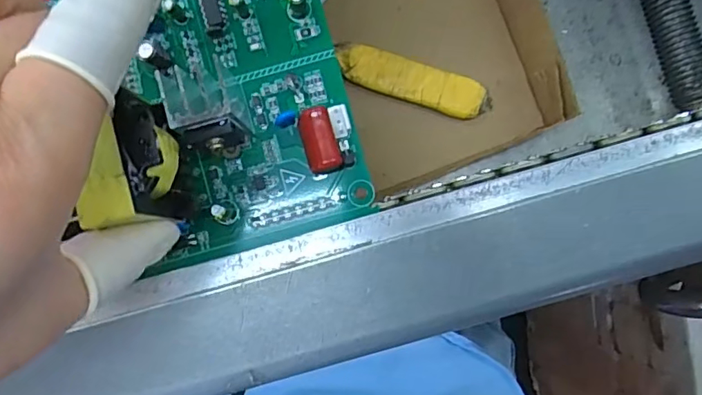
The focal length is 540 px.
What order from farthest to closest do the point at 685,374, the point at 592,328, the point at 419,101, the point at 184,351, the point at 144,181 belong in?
the point at 592,328, the point at 685,374, the point at 419,101, the point at 184,351, the point at 144,181

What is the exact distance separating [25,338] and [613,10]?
32.2 centimetres

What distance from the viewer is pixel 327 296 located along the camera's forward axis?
189 millimetres

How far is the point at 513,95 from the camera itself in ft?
0.986

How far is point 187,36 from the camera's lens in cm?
20.5

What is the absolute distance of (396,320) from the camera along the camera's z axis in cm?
18.9

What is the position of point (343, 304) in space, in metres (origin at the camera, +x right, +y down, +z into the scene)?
(-0.003, 0.038, 0.189)

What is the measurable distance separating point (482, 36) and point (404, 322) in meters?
0.184

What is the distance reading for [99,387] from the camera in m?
0.190

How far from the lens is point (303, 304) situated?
0.189 meters

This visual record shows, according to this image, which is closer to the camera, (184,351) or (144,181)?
(144,181)

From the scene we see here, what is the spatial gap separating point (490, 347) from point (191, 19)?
0.961ft

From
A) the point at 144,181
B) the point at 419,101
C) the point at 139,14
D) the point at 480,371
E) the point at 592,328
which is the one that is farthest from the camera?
the point at 592,328

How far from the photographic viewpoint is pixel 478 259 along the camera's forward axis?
189mm

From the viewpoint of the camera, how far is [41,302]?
0.127m

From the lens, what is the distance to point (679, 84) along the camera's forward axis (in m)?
0.270

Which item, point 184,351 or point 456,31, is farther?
point 456,31

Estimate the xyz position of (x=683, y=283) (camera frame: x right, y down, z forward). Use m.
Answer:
(0.165, 0.043, 0.267)

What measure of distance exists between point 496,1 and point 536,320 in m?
0.702

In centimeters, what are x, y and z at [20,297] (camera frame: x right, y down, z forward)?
(-7.2, 2.2, 11.7)

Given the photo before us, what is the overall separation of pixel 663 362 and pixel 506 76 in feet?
1.124

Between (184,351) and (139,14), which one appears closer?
(139,14)

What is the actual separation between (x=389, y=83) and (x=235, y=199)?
13.1cm
